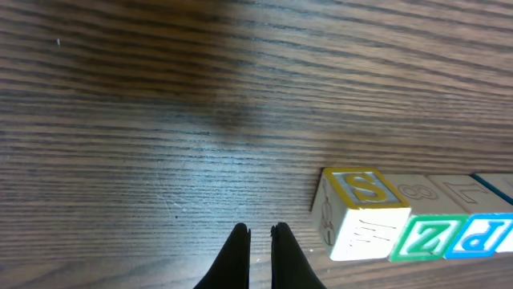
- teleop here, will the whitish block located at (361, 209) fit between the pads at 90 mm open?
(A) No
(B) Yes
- B
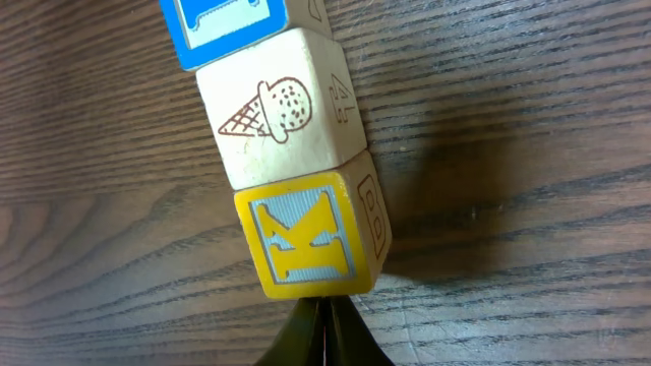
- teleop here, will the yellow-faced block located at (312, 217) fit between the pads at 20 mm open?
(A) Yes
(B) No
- B
